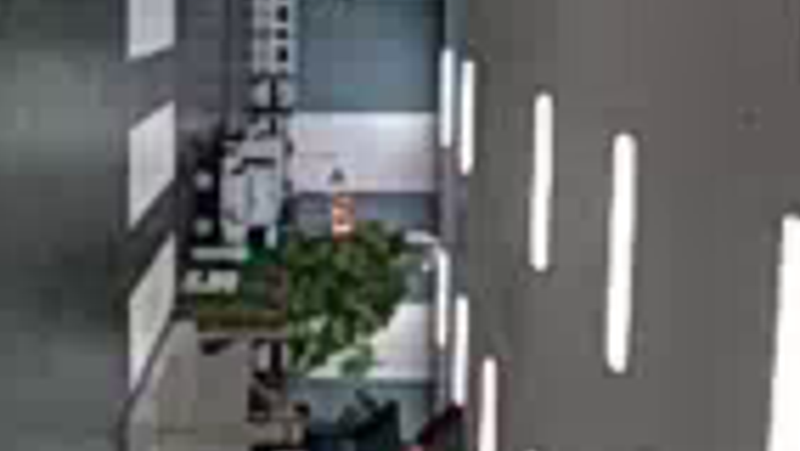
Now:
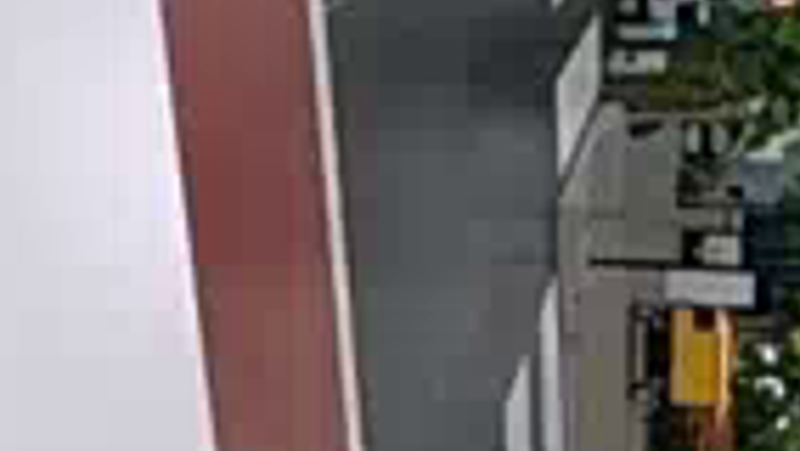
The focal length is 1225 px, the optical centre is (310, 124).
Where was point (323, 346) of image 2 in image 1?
out of view
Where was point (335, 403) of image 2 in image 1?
out of view
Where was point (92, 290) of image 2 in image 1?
out of view
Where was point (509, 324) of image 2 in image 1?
out of view
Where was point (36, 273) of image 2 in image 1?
out of view
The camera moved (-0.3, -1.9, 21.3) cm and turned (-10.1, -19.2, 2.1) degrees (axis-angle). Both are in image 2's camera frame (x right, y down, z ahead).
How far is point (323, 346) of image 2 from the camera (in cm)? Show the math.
Match in image 1: out of view, so can't triangulate
Estimated depth ≈ 319.1 cm
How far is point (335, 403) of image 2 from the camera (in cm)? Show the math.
Match in image 1: out of view, so can't triangulate
Estimated depth ≈ 325.5 cm
